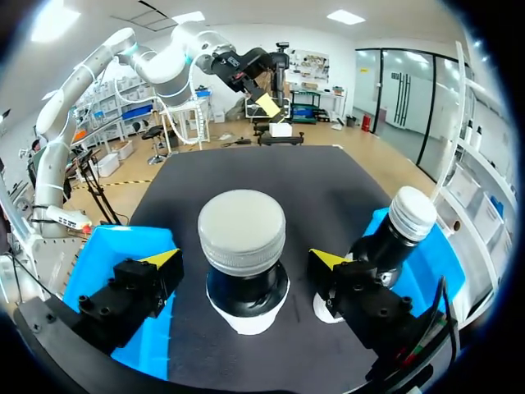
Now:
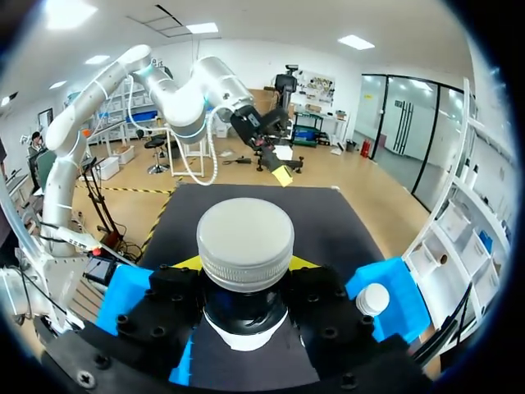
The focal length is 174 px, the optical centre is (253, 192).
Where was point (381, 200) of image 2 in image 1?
[386, 172]
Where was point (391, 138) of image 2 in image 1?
[391, 111]
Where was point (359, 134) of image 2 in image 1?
[359, 110]
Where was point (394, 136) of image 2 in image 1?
[394, 109]
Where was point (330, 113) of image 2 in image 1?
[327, 90]
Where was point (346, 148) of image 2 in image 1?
[346, 124]
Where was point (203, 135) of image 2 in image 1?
[188, 95]
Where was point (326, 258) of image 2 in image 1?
[334, 210]
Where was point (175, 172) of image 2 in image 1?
hidden
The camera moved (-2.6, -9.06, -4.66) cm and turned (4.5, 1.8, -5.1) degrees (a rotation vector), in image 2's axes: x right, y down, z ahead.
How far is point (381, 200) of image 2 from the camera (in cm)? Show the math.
In image 1: (386, 172)
Lens distortion: too large to triangulate
Depth by eye ≈ 205.0 cm
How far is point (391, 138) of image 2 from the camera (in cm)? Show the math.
In image 1: (391, 111)
Lens distortion: too large to triangulate
Depth by eye ≈ 279.0 cm
